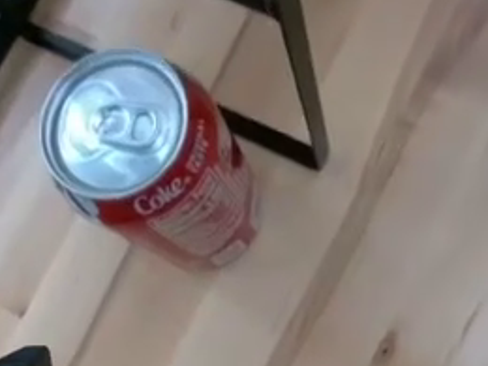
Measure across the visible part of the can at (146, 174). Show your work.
Actual span: about 6.0 cm
Opposite edges: (116, 230), (197, 82)
Apparent span = sqrt((197 - 116)^2 + (230 - 82)^2) = 169 px
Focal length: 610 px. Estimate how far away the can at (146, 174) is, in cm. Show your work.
Distance from the camera = focal length * actual span / apparent span = 610 * 6.0 / 169 = 21.7 cm
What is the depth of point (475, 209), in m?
0.296
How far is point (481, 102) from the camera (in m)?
0.303
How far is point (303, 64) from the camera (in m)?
0.220
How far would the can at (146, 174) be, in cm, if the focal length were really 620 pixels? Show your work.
Distance from the camera = focal length * actual span / apparent span = 620 * 6.0 / 169 = 22.0 cm
